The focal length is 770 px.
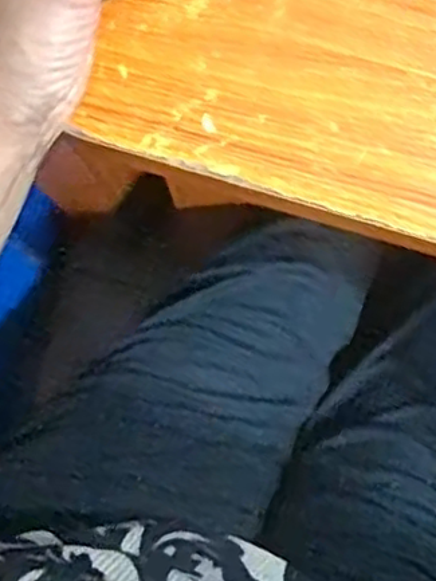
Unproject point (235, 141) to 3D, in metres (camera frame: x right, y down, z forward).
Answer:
(0.009, -0.077, 0.389)

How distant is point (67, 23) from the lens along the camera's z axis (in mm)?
336

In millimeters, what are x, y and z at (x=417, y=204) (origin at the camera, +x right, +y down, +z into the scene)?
(102, -44, 384)

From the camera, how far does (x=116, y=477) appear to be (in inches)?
18.99

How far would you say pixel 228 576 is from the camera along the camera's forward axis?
1.290 ft

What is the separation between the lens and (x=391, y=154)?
0.39 meters

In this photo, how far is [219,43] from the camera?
39.8cm

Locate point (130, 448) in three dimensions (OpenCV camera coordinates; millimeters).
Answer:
(-51, 93, 491)

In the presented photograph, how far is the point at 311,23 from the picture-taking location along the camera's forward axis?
1.312 feet

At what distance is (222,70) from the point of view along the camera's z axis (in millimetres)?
396

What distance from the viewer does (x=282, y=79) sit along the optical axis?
396 millimetres

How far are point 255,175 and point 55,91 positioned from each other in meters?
0.10

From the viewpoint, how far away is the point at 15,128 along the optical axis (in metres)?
0.35
